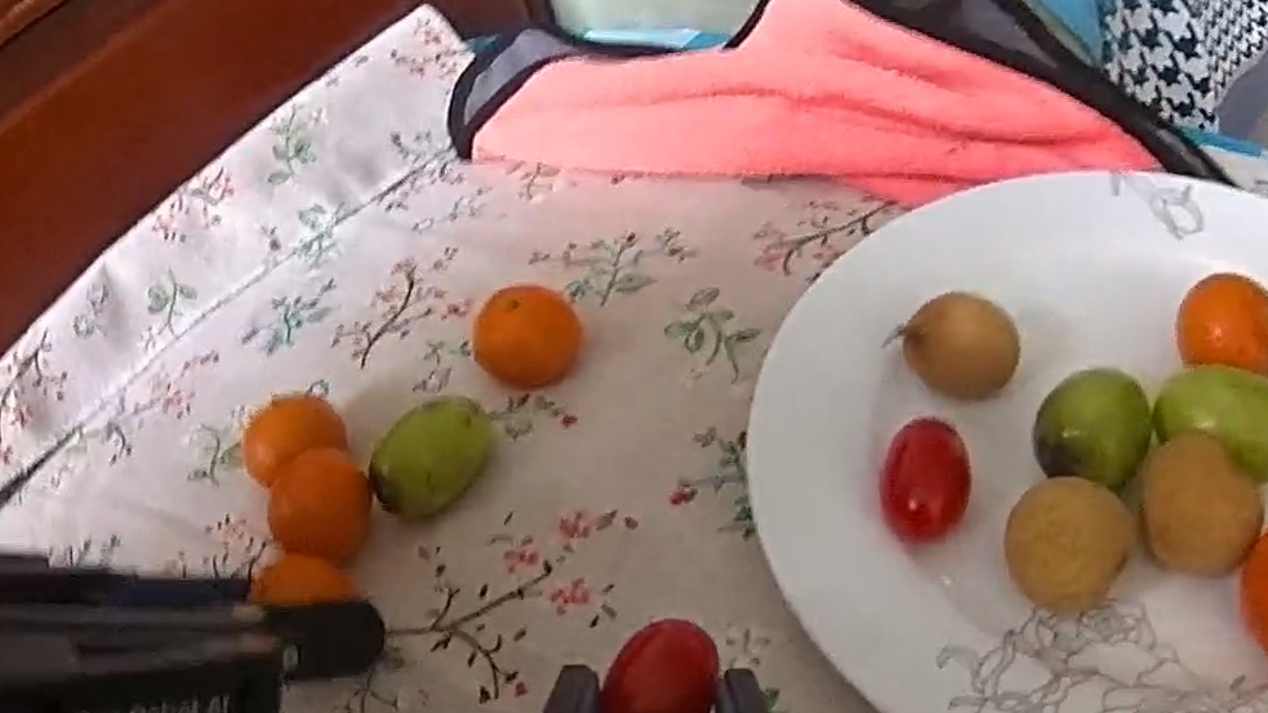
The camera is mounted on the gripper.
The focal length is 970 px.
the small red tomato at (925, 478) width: 2.0cm.
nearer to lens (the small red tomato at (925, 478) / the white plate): The white plate.
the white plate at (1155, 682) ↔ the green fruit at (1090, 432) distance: 5.6cm.
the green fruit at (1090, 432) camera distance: 19.5cm.
